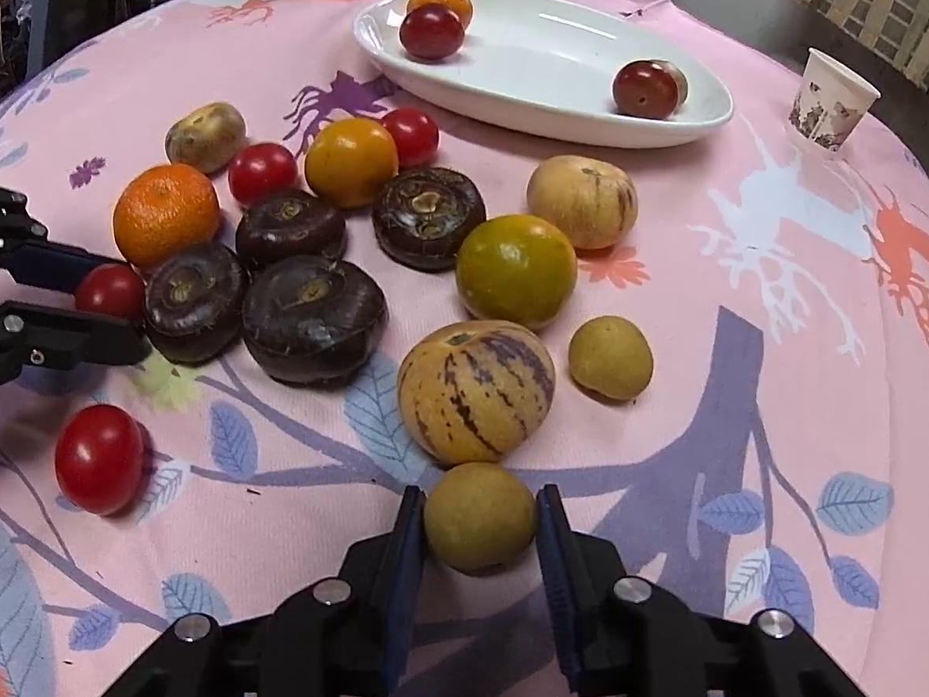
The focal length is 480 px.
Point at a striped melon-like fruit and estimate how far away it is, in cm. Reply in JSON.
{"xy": [479, 381], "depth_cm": 11.7}
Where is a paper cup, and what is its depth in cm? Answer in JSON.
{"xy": [831, 102], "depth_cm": 26.3}
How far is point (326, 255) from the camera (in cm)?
15.9
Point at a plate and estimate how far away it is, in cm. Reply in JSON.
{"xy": [536, 67], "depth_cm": 27.9}
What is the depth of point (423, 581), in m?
0.118
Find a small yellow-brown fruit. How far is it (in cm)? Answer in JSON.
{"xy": [479, 511], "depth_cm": 10.8}
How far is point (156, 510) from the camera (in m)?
0.113
